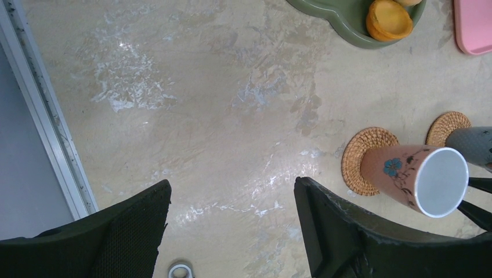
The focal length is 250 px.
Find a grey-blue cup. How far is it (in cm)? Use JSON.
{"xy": [470, 140], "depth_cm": 37.3}
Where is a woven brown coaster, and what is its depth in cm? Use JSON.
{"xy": [451, 121], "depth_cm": 40.9}
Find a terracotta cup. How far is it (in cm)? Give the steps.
Pixel: (415, 172)
Edge pixels: (411, 208), (417, 145)
Size in the image = sqrt((417 - 411)^2 + (208 - 145)^2) = 63 px
Physical size ≈ 7.3 cm
Distance = focal length * physical size / size in the image = 250 * 7.3 / 63 = 29.0 cm
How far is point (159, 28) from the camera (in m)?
0.281
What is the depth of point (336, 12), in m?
0.317
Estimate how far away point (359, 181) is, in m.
0.378
